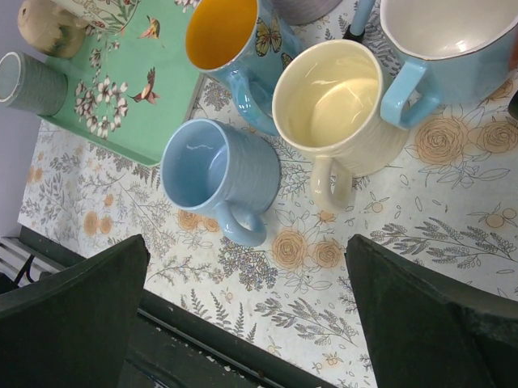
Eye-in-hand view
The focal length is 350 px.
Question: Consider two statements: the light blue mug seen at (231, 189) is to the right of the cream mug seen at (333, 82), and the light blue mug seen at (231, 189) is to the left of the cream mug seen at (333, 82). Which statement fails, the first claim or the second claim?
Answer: the first claim

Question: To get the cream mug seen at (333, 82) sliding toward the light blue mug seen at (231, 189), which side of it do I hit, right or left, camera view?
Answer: right

